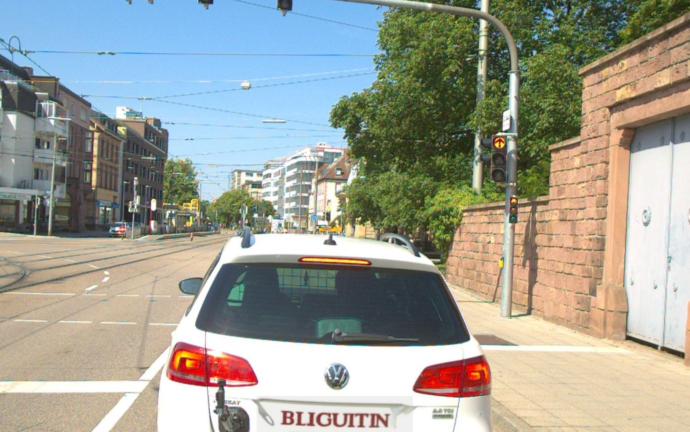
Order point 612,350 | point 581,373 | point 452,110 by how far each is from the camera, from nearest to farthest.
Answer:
point 581,373 < point 612,350 < point 452,110

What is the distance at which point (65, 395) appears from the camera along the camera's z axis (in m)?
6.93

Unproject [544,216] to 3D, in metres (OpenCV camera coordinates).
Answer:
(3.65, 0.01, 14.99)

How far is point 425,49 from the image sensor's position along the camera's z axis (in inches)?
934

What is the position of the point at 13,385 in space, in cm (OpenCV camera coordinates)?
(-305, 148, 726)

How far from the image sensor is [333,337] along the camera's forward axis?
3.62 m

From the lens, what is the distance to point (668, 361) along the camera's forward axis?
9.58 metres

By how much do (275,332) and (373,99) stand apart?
22.9m

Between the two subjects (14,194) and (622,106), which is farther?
(14,194)

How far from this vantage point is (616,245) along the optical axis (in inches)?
465

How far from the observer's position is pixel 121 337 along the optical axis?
10398 millimetres

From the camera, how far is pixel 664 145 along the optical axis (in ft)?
35.9

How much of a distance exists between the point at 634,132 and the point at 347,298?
9.07 metres

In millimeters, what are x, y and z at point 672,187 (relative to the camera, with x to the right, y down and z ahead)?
(4208, -351, 10637)

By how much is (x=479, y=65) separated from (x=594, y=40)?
11.0 feet

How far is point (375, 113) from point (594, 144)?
14.4m

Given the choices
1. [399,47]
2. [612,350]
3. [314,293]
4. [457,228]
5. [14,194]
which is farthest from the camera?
[14,194]

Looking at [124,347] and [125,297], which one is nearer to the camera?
[124,347]

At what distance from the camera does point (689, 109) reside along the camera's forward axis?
1012 cm

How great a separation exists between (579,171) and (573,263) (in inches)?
56.6

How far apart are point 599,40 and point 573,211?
12432 millimetres

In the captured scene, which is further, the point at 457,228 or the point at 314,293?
the point at 457,228

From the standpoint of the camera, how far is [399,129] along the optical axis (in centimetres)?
2568
